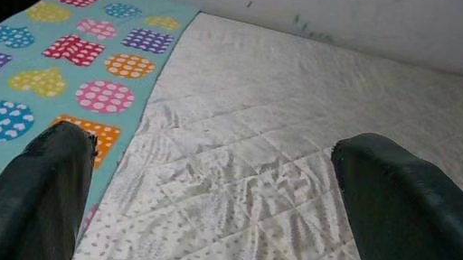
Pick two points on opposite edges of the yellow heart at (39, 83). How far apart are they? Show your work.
Actual size ≈ 11.2 cm
Opposite edges: (11, 87), (64, 81)
Apparent size = √((64 − 11)² + (87 − 81)²) = 53 px
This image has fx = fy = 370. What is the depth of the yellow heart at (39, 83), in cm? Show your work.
Distance from the camera = focal length × actual size / apparent size = 370 × 11.2 / 53 = 78.2 cm
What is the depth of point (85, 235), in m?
0.54
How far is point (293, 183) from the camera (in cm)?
70.6
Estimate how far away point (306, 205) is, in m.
0.67
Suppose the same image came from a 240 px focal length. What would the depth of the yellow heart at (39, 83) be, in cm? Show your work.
Distance from the camera = focal length × actual size / apparent size = 240 × 11.2 / 53 = 50.7 cm
